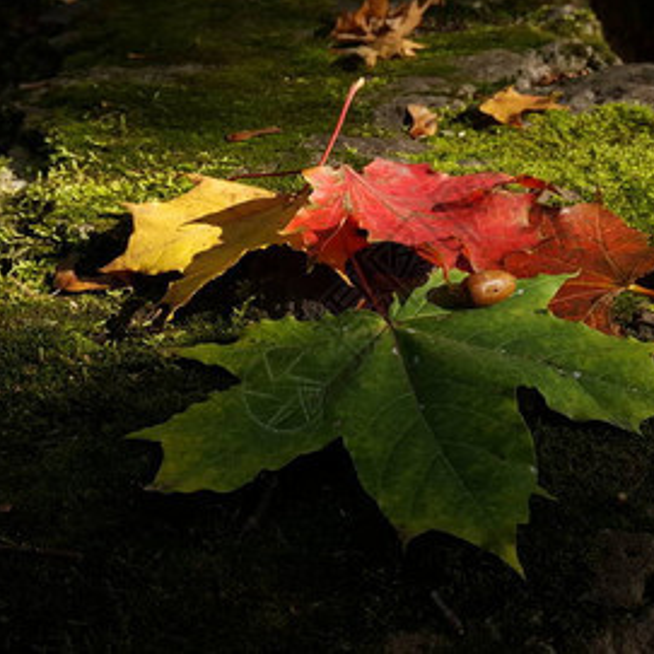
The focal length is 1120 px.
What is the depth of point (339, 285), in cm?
36.5
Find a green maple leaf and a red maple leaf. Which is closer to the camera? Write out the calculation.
Green maple leaf: pixel (413, 404), depth ≈ 28.0 cm
Red maple leaf: pixel (413, 213), depth ≈ 35.7 cm
Depths: 28.0 < 35.7
Closer: green maple leaf
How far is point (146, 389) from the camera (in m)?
0.327
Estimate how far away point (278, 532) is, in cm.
28.1
